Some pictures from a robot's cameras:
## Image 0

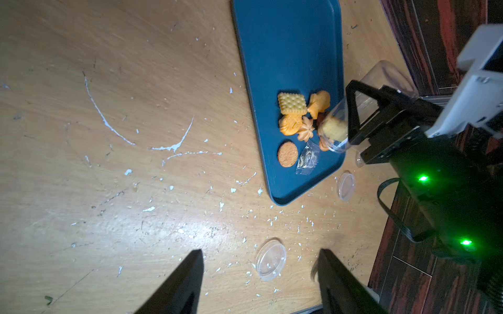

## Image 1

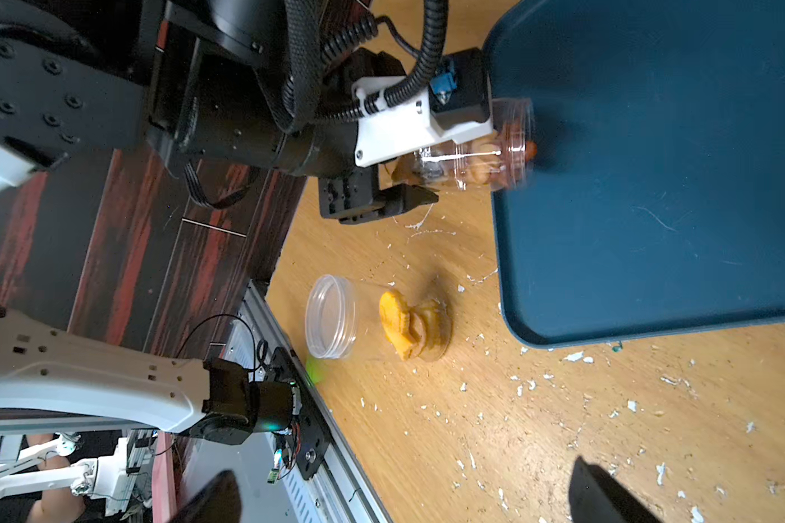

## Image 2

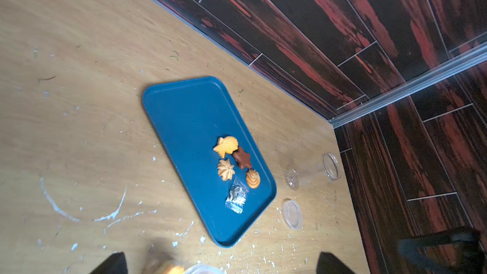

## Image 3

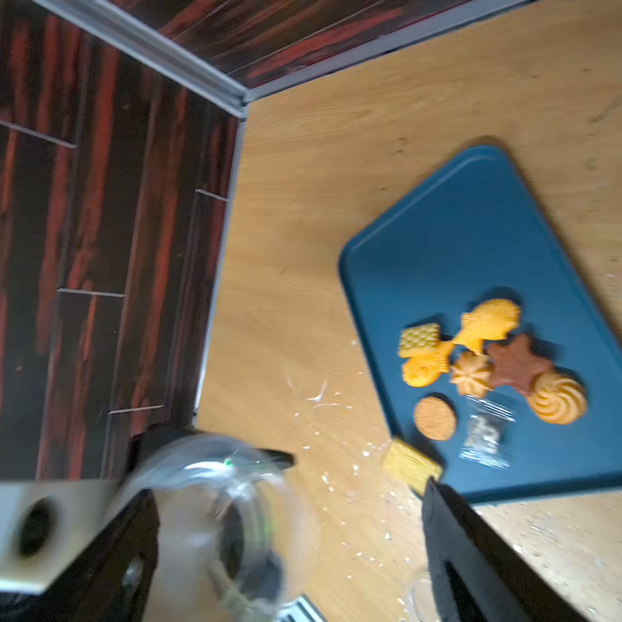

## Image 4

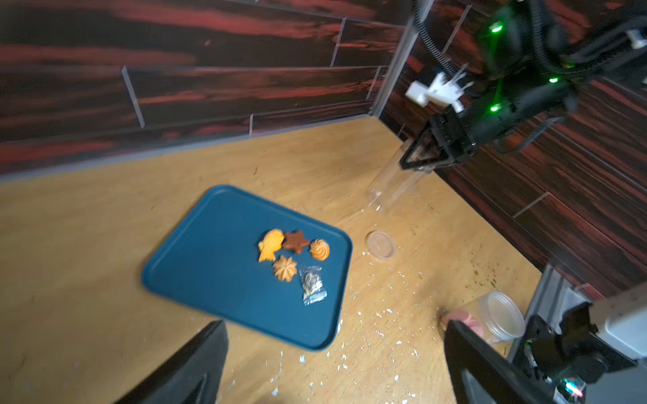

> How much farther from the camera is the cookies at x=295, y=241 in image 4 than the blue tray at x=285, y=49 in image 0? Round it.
16 centimetres
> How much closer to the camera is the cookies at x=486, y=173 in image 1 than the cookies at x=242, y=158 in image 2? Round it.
17 centimetres
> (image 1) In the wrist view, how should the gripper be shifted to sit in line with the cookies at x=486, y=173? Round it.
right: 6 centimetres and up: 3 centimetres
